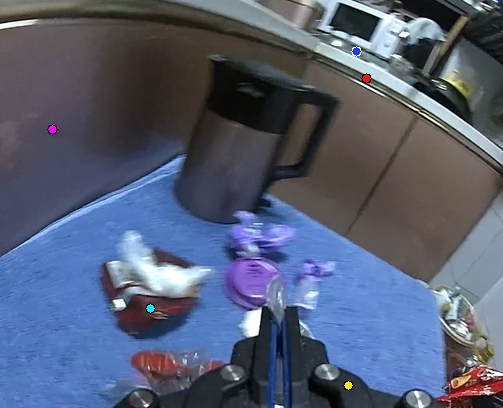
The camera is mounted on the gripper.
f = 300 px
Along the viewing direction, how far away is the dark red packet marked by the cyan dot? 0.269 m
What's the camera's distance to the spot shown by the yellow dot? 0.066 m
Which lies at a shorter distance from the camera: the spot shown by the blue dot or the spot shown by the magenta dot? The spot shown by the magenta dot
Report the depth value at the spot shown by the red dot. 0.952 m
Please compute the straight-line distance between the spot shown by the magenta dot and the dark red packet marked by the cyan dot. 0.236 m
